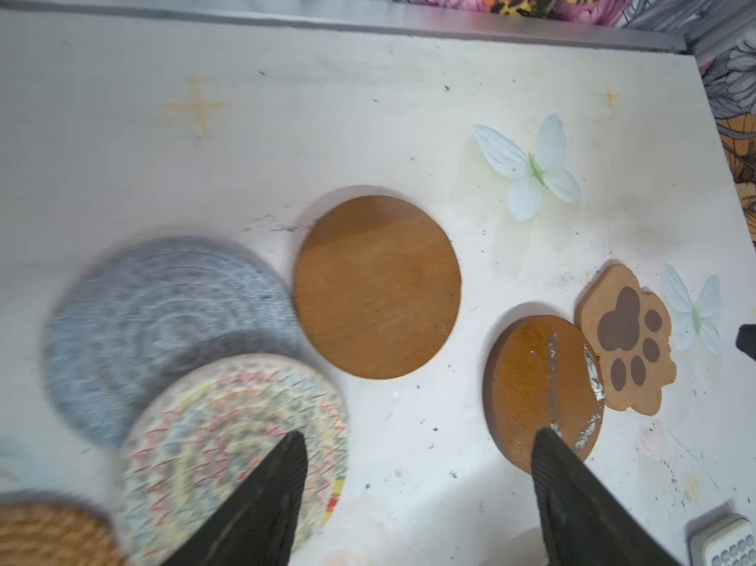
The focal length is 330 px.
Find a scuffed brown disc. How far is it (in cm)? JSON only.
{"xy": [377, 271], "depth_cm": 20.7}
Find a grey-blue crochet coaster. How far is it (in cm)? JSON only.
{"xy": [182, 302], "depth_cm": 17.0}
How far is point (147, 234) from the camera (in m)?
0.173
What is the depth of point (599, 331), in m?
0.281
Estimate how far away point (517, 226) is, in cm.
27.2
